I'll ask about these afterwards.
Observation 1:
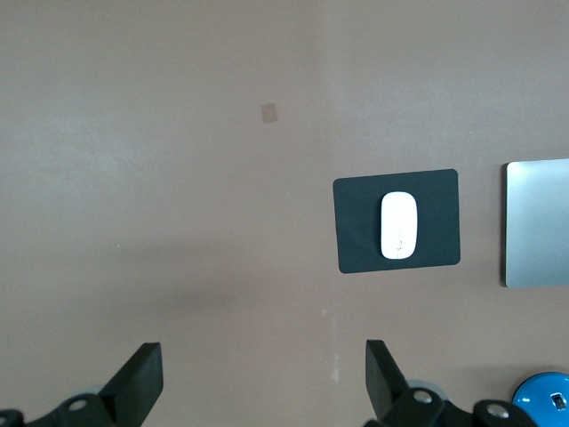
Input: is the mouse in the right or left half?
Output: right
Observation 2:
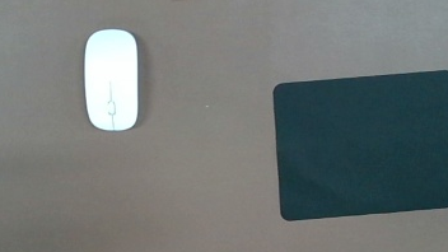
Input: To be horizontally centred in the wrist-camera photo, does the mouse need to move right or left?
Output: right
